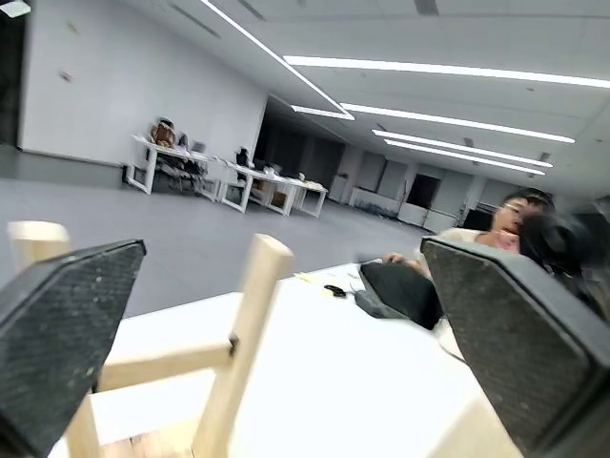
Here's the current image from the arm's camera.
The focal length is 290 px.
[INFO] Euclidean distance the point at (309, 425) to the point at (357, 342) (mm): 256
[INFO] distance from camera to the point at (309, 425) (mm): 376
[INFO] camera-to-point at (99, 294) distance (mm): 71
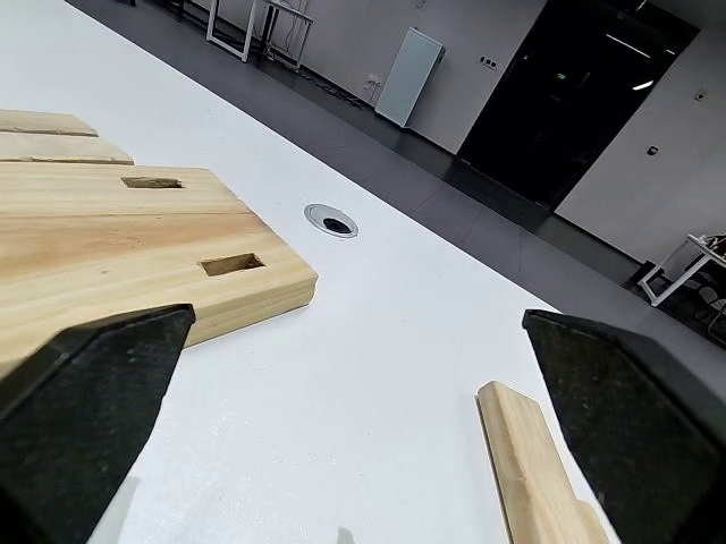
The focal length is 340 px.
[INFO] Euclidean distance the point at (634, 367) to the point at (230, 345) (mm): 169
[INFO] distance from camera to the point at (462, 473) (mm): 182
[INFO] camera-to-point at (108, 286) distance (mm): 150
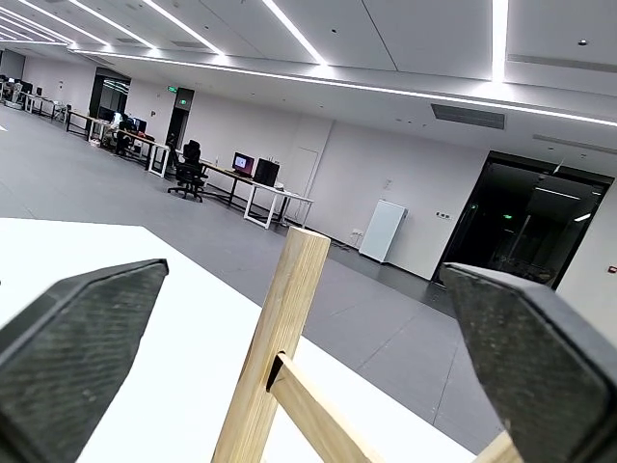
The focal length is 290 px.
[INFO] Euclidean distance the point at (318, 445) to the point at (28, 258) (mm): 560
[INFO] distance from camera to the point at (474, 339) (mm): 78
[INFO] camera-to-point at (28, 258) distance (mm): 474
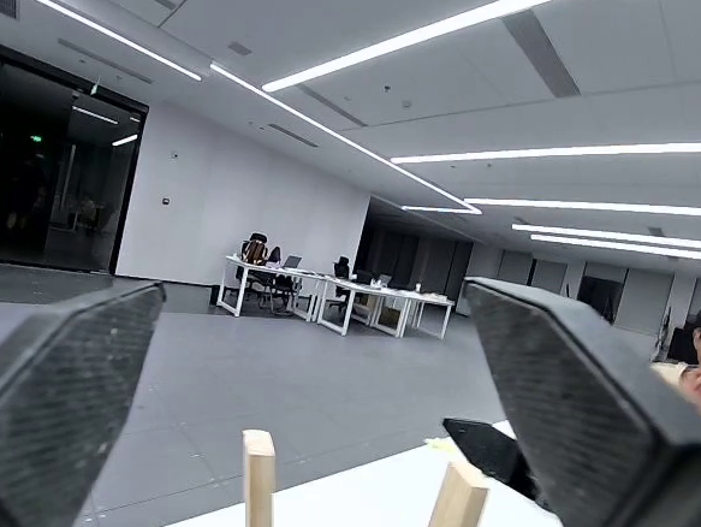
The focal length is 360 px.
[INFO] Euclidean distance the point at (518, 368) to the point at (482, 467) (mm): 230
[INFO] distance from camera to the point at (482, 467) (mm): 258
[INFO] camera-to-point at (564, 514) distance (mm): 63
